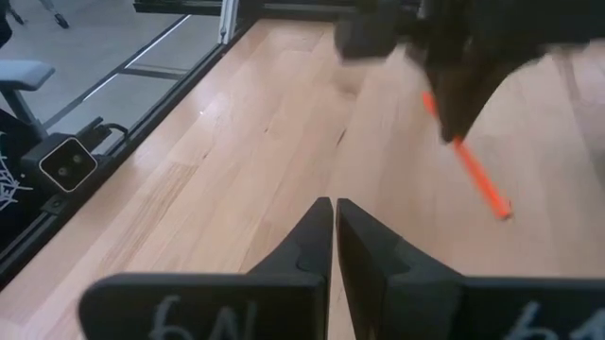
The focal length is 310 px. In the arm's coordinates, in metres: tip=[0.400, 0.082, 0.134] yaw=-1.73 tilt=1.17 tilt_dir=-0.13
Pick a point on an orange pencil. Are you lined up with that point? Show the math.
Orange pencil: at (501, 207)
Going straight down, the gripper lands: below the image
Offset right in the image: about 0.153 m
Offset up in the image: about 0.103 m
Image right, in the arm's axes = (cos(yaw), sin(yaw)) = (cos(-1.73), sin(-1.73)) = (-0.159, -0.987)
Image up, in the arm's axes = (-sin(yaw), cos(yaw)) = (0.987, -0.159)
Move = offset right * image right + offset up * image up = 0.153 * (-0.159, -0.987) + 0.103 * (0.987, -0.159) = (0.077, -0.167) m
Target = tip + move = (0.400, 0.082) + (0.077, -0.167) = (0.477, -0.085) m
Distance to move = sqrt(0.077^2 + (-0.167)^2) = 0.184 m
Lined up (within 0.02 m)? 0.184 >= 0.02, so no
